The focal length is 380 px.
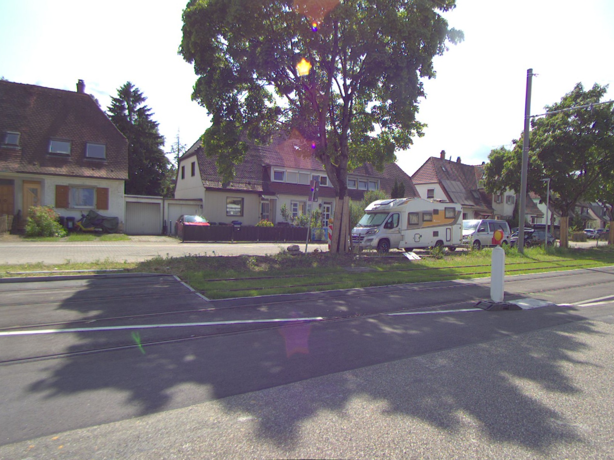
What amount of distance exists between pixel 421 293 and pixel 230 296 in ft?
14.1

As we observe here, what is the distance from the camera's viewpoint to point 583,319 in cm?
653

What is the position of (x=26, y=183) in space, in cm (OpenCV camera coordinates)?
(-1667, -263, 2270)

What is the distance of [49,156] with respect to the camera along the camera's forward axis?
23.6m

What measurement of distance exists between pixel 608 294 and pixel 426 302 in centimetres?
497

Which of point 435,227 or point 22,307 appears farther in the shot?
point 435,227

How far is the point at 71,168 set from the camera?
77.3 feet

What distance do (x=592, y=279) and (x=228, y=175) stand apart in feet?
45.7

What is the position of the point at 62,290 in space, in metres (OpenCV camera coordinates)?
(-4.98, 1.19, 7.74)

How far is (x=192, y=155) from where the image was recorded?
2970 centimetres

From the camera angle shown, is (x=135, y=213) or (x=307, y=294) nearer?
(x=307, y=294)

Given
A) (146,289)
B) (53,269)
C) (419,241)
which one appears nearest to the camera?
(146,289)

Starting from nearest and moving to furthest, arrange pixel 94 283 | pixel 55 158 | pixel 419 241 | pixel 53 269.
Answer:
pixel 94 283, pixel 53 269, pixel 419 241, pixel 55 158

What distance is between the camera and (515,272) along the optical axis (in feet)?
42.9

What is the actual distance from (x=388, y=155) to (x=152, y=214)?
1693 cm

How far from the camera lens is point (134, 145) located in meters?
61.5

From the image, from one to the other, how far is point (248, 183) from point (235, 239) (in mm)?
7805

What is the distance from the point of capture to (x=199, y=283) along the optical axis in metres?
8.92

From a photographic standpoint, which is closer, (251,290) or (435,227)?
(251,290)

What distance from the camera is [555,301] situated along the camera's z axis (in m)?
8.12

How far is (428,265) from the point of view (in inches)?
563

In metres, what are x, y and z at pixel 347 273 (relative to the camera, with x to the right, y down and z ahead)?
(1.20, 1.26, 11.26)

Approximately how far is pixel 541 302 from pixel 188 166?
27540mm
